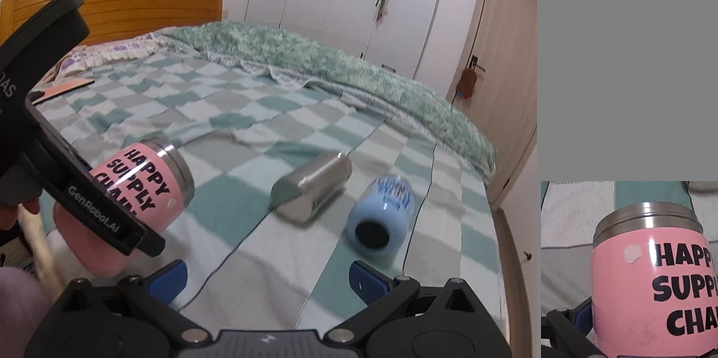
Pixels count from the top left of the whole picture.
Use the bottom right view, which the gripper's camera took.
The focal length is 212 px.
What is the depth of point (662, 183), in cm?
28.8
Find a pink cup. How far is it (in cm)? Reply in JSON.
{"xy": [657, 281], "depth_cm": 10.2}
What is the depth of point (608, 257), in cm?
11.4
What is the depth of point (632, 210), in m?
0.120
